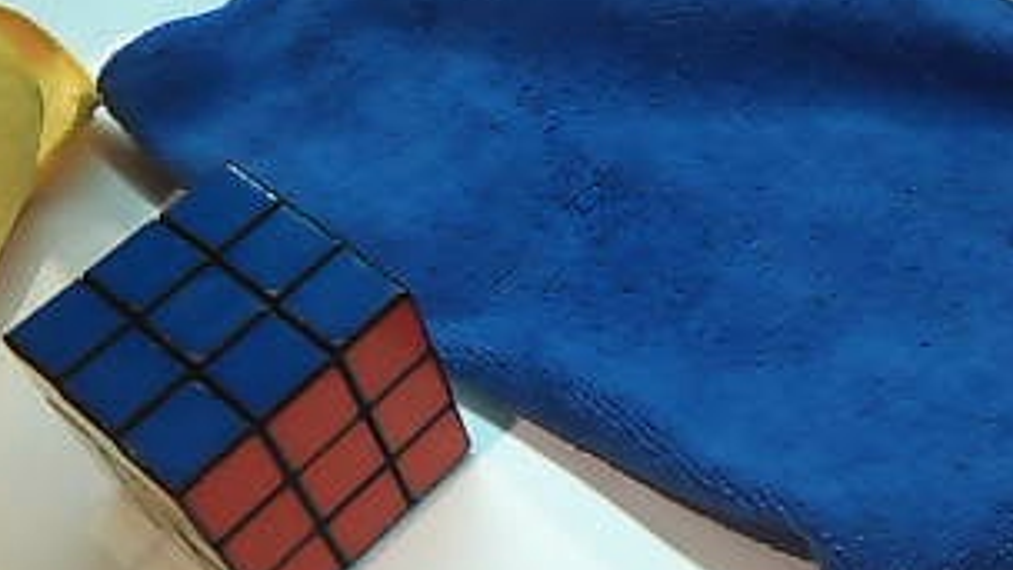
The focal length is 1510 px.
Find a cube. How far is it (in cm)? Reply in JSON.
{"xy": [244, 365], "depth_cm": 27.8}
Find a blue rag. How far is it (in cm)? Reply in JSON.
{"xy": [898, 265], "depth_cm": 33.6}
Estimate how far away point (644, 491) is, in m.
0.32
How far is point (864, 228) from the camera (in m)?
0.34
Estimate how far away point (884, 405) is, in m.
0.31
